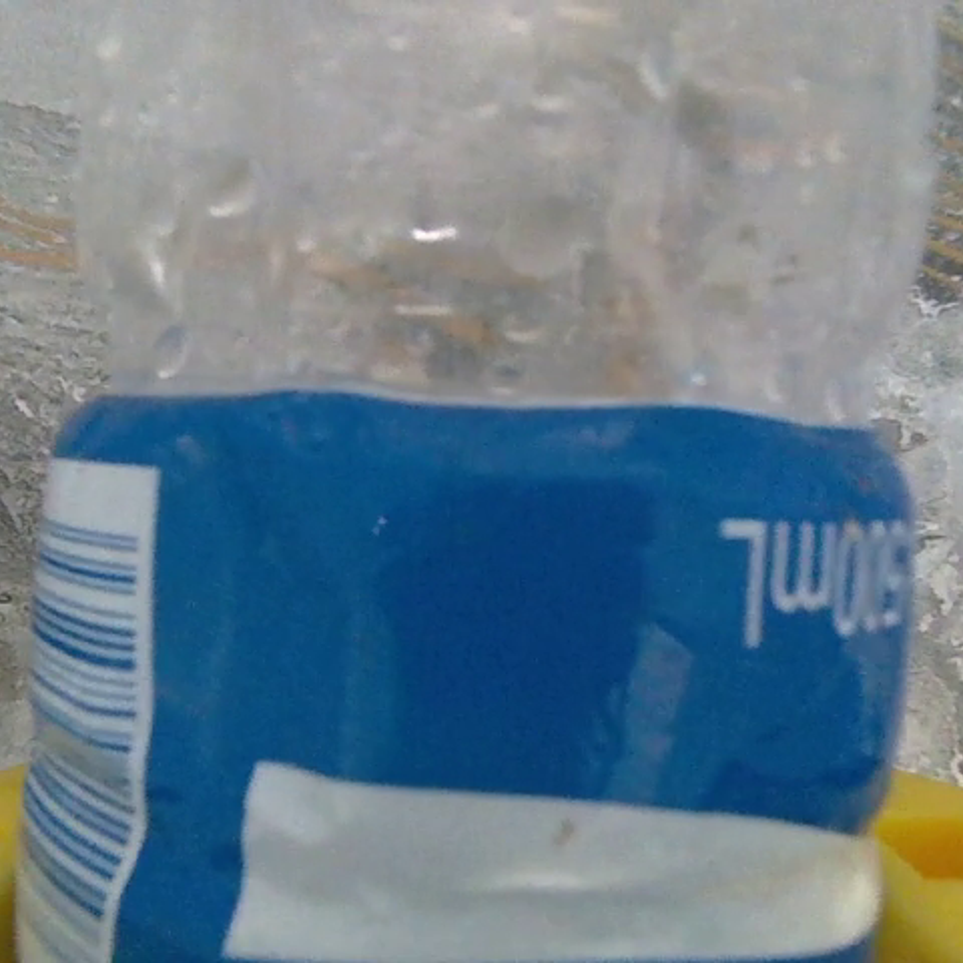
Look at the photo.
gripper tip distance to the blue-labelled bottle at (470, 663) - 48mm
